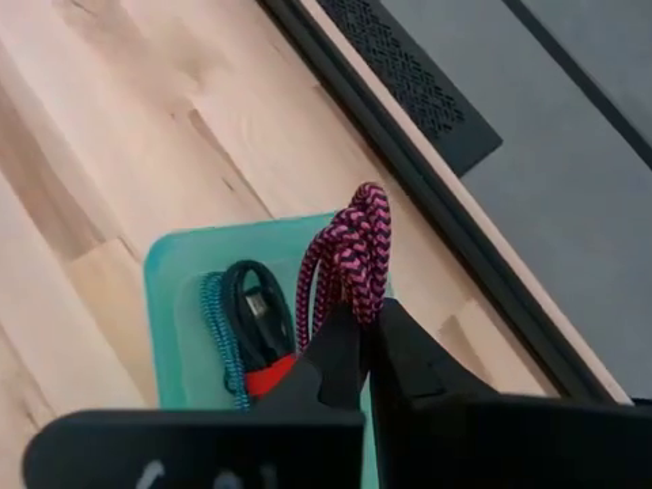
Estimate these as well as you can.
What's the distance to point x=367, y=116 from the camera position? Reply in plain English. The camera depth at point x=367, y=116 is 32.5 centimetres.
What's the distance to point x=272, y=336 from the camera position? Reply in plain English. The camera depth at point x=272, y=336 is 25.0 centimetres.
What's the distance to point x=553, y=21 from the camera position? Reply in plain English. The camera depth at point x=553, y=21 is 166.5 centimetres.
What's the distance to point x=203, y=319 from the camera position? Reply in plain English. The camera depth at point x=203, y=319 is 27.0 centimetres.
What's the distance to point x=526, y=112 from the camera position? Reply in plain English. The camera depth at point x=526, y=112 is 148.2 centimetres.
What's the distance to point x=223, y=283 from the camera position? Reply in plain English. The camera depth at point x=223, y=283 is 24.8 centimetres.
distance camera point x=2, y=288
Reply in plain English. The distance between the lens and point x=2, y=288 is 25.2 centimetres.
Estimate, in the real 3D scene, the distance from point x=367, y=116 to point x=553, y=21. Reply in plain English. The real-world distance between point x=367, y=116 and point x=553, y=21 is approximately 173.4 centimetres.
